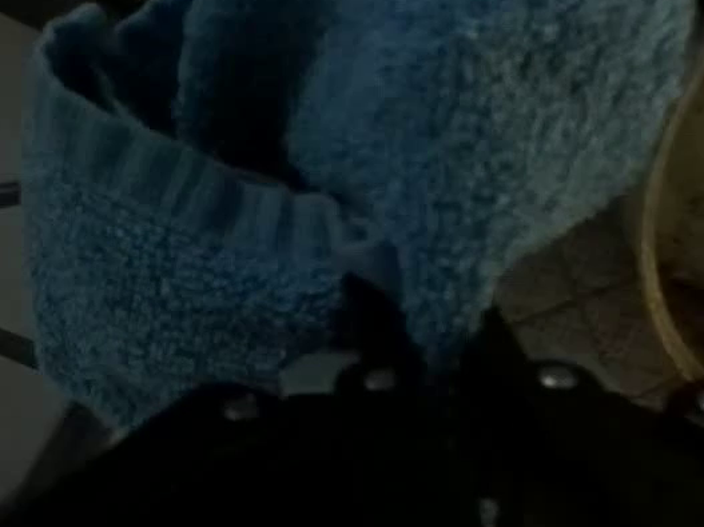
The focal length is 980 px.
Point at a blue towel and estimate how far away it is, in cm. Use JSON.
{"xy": [374, 106], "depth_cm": 13.6}
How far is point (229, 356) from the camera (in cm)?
15.5
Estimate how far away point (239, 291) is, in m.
0.150
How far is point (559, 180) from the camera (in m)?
0.136
